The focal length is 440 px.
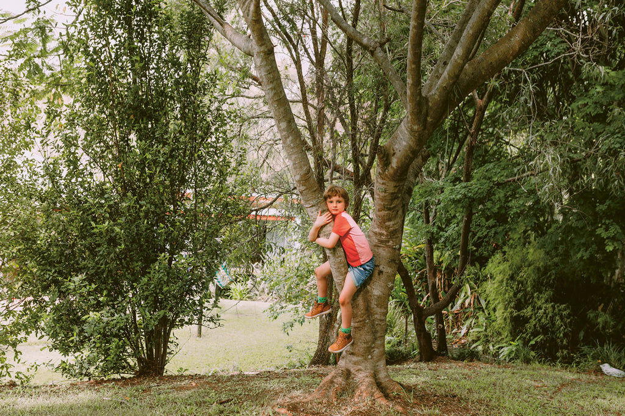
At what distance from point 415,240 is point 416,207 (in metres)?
0.86

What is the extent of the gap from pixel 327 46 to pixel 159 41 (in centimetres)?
359

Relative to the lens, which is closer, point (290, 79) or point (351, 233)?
point (351, 233)

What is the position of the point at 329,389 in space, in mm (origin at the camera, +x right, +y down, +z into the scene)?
(157, 1634, 4000)

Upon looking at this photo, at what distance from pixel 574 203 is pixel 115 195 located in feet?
20.6

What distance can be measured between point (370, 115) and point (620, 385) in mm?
4897

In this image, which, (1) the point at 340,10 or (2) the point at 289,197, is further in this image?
(2) the point at 289,197

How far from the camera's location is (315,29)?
7230mm

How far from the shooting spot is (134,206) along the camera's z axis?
17.2 feet

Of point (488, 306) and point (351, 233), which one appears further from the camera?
point (488, 306)

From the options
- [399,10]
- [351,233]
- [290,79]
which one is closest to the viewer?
[351,233]

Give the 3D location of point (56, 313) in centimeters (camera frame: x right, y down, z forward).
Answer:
(-285, 117, 495)

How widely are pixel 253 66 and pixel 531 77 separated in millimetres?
5083

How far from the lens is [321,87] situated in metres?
6.76

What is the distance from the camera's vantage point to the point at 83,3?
5.48 metres

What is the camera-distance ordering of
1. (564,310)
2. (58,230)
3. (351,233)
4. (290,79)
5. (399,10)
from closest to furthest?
(351,233) < (58,230) < (399,10) < (564,310) < (290,79)

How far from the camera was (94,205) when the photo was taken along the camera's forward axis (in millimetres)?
5090

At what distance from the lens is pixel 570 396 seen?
471 centimetres

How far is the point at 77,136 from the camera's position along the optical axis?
526 cm

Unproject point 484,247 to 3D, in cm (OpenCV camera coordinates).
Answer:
(326, 75, 840)

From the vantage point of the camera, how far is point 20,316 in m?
5.00

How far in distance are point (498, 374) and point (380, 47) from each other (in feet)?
14.3

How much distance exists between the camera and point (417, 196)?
7.65 m
